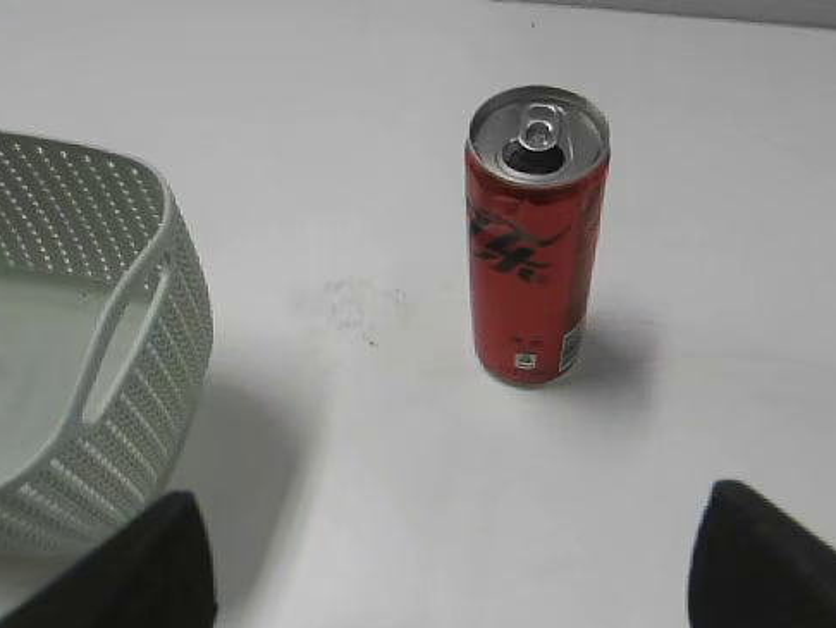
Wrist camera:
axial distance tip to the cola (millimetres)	201
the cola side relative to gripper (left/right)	right
